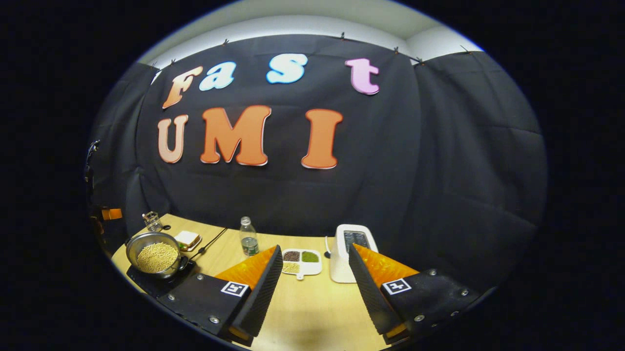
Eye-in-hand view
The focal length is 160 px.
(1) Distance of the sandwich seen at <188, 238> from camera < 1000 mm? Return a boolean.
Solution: true
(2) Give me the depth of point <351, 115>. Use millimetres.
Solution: about 599 mm
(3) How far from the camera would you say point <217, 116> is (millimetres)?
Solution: about 564 mm
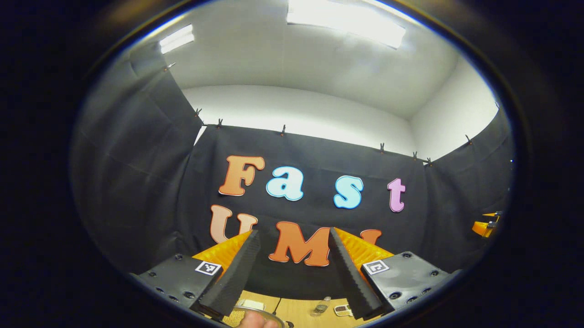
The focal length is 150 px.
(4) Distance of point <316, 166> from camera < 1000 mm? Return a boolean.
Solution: true
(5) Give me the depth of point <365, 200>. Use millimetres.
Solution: about 526 mm
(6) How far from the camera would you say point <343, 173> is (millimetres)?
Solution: about 583 mm
